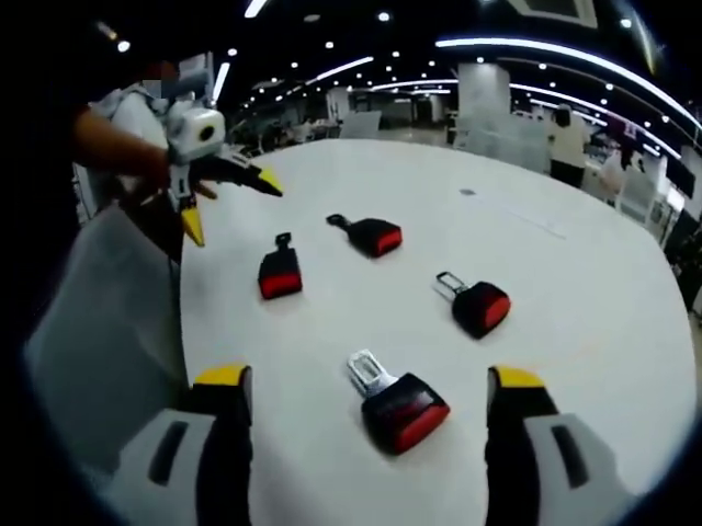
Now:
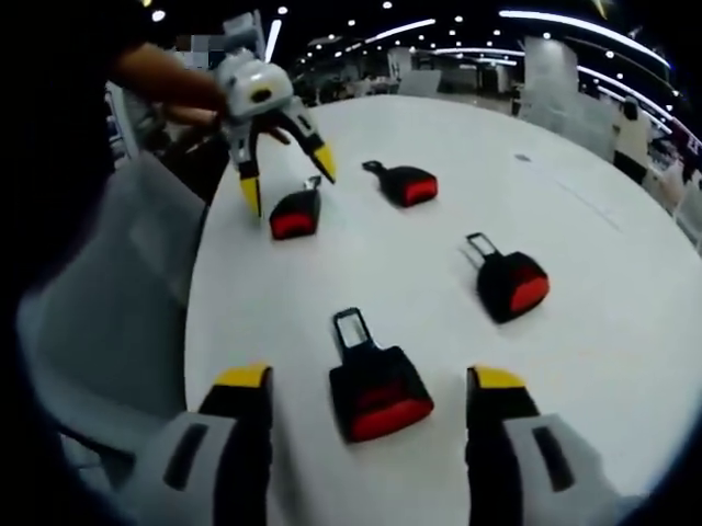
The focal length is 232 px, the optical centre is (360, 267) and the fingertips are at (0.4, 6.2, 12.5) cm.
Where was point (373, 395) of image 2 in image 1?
[403, 412]
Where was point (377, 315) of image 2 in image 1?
[382, 354]
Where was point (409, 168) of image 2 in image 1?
[374, 220]
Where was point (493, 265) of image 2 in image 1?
[463, 296]
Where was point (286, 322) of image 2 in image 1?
[299, 373]
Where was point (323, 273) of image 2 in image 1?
[319, 325]
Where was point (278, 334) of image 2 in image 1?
[295, 385]
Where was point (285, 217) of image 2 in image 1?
[272, 278]
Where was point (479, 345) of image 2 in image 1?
[467, 360]
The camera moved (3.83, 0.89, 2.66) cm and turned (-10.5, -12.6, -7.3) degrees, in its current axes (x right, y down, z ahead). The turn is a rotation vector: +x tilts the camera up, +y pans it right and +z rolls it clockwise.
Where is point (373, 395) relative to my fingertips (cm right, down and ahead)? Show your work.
In image 1: (403, 412)
Lens distortion: large, but it mostly cancels out here
With the camera's turn undone = (403, 412) rotated by (10.5, 12.6, 7.3) degrees = (436, 372)
Disparity in x = 436 − 373 = 63 px
Pixels from centre = 436 − 360 = 76 px
Depth = (focal length × move right − pixels from centre × move ahead) ÷ disparity = (232 × 3.83 − 76 × 2.66) ÷ 63 = (888.56 − 202.16) ÷ 63 = 686.4 ÷ 63 = 10.9 cm
Right of the camera ≈ 0.7 cm
Down from the camera ≈ 6.7 cm
Offset = (right, down, depth) − fingertips = (0.7, 6.7, 10.9) − (0.4, 6.2, 12.5) = (0.3, 0.5, -1.6) cm
Between the fingers? yes
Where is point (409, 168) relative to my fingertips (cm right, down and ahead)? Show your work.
In image 1: (374, 220)
Lens distortion: too large to triangulate
Depth by eye ≈ 27.2 cm
Right of the camera ≈ 6.3 cm
Down from the camera ≈ -12.8 cm
Offset = (right, down, depth) − fingertips = (6.3, -12.8, 27.2) − (0.4, 6.2, 12.5) = (5.9, -19.0, 14.7) cm
Between the fingers? no
